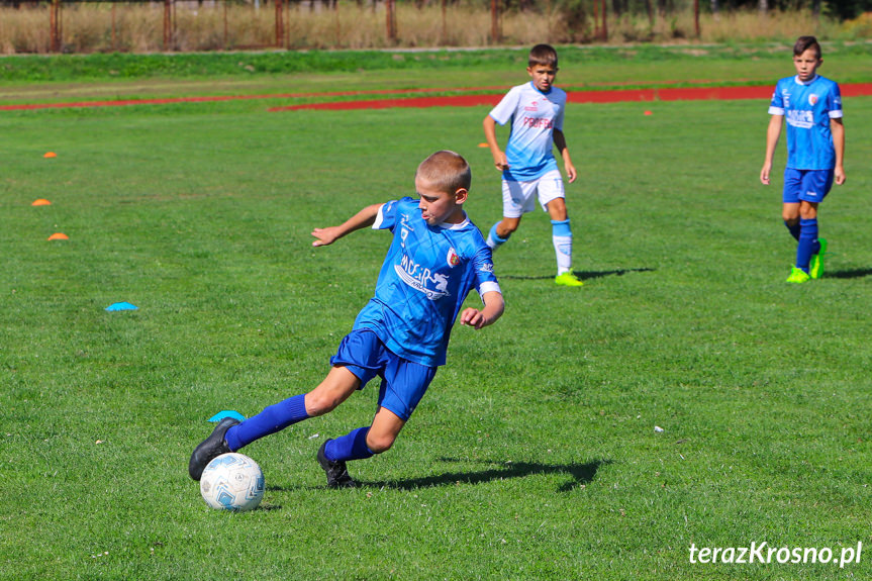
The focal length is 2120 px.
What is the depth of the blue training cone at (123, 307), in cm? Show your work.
Edges: (105, 309), (138, 307)
True size ≈ 30.1 cm
Apparent size = √((138 - 105)² + (309 - 307)²) = 33 px
Distance = focal length × true size / apparent size = 2120 × 30.1 / 33 = 1933.7 cm
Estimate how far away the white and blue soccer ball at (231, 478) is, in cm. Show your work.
Edges: (199, 481), (264, 481)
True size ≈ 32.1 cm
Apparent size = 264 - 199 = 65 px
Distance = focal length × true size / apparent size = 2120 × 32.1 / 65 = 1047.0 cm
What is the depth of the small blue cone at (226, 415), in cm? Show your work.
Edges: (208, 419), (245, 418)
True size ≈ 23.9 cm
Apparent size = √((245 - 208)² + (419 - 418)²) = 37 px
Distance = focal length × true size / apparent size = 2120 × 23.9 / 37 = 1369.4 cm
